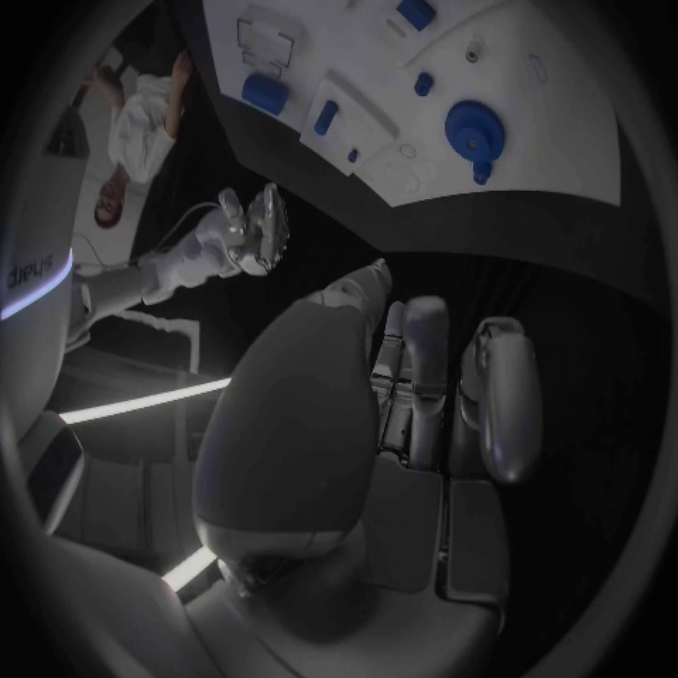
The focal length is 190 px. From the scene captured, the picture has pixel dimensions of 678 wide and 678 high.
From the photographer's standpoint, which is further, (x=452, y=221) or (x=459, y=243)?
(x=459, y=243)

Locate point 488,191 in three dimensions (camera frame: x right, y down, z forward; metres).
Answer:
(0.193, -0.160, 0.182)

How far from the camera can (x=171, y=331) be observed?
1040mm

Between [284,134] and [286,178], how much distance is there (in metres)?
0.219

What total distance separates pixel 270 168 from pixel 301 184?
101mm

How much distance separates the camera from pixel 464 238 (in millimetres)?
324

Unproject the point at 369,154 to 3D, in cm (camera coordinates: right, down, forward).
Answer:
(3.9, -22.0, 23.1)

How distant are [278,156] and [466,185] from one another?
409mm

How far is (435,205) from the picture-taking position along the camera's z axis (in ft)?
0.954

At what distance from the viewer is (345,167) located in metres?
0.290

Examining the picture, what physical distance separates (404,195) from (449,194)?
10.0 cm

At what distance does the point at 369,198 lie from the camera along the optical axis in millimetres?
401

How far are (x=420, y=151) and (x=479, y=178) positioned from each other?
3.44 inches

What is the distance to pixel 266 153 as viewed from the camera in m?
0.370

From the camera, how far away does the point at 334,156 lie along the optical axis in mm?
270

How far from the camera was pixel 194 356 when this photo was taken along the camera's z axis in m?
1.157

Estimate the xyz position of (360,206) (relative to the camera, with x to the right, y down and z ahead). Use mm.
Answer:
(48, -286, 462)

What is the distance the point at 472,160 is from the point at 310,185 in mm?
451

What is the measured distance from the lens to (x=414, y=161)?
0.718ft
